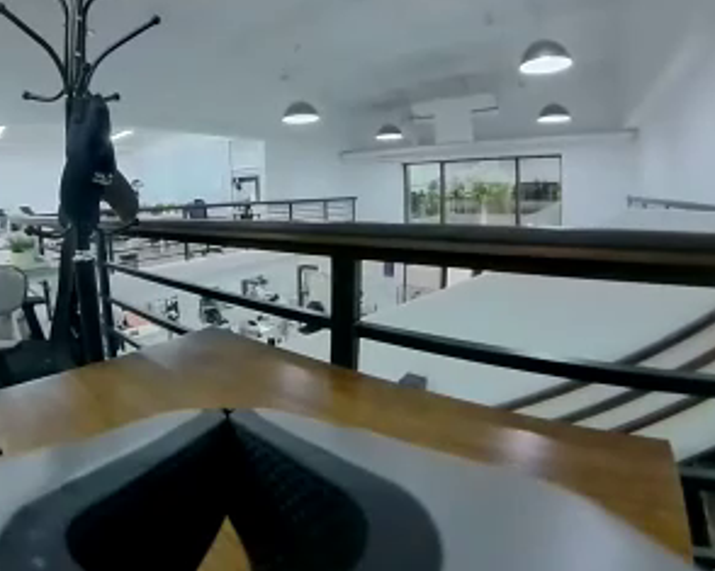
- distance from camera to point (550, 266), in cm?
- Roughly 64 cm.
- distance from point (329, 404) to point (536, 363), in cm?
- Roughly 38 cm.
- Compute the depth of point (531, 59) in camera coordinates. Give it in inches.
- Roughly 126 in.
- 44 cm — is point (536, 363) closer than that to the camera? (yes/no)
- No.
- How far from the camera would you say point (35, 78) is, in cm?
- Roughly 263 cm.
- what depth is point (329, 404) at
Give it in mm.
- Roughly 649 mm.
